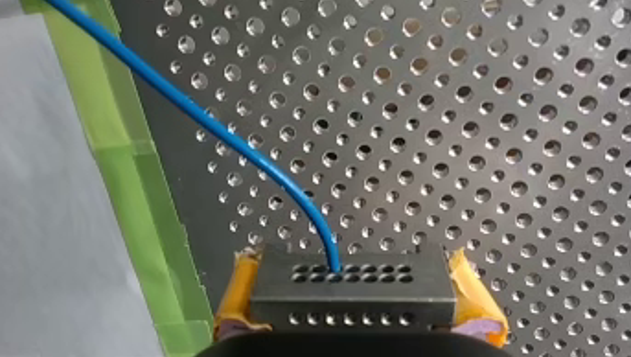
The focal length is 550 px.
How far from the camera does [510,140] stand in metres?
0.300

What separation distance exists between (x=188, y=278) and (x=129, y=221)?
0.052 metres

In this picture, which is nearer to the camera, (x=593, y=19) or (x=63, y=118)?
(x=593, y=19)

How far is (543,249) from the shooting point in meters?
0.320

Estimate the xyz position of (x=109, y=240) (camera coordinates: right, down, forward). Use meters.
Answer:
(-0.134, 0.040, 0.368)

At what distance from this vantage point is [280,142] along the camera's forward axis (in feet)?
1.053

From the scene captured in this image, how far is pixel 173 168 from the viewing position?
0.338m

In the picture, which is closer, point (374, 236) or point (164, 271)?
point (374, 236)

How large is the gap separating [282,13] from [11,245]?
9.87 inches

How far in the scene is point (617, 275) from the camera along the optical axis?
319mm

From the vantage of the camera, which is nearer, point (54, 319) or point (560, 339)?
point (560, 339)

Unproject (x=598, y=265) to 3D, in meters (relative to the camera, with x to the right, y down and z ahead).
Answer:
(0.169, 0.052, 0.323)

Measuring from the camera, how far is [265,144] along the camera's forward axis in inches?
12.72

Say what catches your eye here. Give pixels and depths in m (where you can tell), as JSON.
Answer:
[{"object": "blue cable", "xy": [217, 129]}, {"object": "green tape", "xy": [131, 161], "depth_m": 0.341}, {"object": "perforated table", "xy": [547, 144], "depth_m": 0.303}, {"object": "connector", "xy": [354, 311]}]

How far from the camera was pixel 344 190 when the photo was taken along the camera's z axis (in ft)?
1.084

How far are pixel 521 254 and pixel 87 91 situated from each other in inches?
10.68

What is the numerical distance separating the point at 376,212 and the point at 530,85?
0.113 m

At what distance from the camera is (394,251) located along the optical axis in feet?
1.105
